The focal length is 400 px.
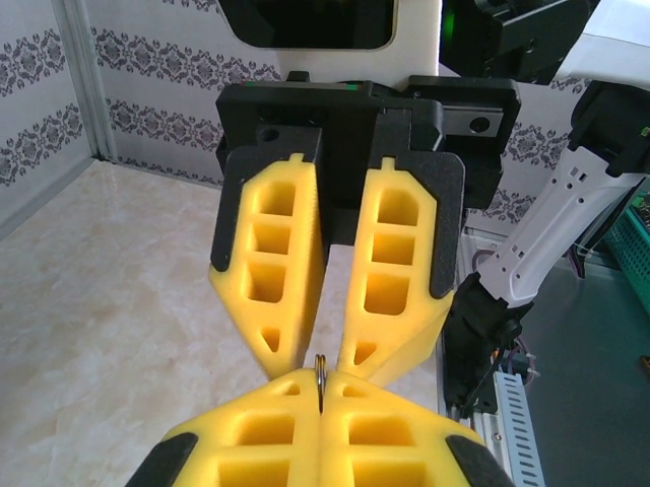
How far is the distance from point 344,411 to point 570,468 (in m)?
0.587

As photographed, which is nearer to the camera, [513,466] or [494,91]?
[494,91]

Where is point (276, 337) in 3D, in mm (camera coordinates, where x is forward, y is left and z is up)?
(103, 11, -23)

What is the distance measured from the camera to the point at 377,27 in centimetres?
11.0

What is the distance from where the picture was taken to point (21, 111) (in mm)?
666

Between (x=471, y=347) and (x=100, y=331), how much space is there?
1.672ft

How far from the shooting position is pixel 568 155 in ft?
1.343

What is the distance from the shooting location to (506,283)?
48.5 centimetres

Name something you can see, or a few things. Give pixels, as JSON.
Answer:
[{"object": "keyring", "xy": [320, 374]}]

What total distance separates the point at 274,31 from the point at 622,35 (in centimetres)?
23.3

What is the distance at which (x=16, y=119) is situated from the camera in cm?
66.1

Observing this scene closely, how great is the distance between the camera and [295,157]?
0.117 meters

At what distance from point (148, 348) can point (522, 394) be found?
52.6 cm

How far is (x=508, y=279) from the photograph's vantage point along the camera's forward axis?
0.482 metres

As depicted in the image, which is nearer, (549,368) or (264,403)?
(264,403)

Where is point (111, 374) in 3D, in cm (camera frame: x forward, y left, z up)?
(49.9, 26.1, -16.1)

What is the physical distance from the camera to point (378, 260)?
110 millimetres

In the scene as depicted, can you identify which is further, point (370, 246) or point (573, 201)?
point (573, 201)
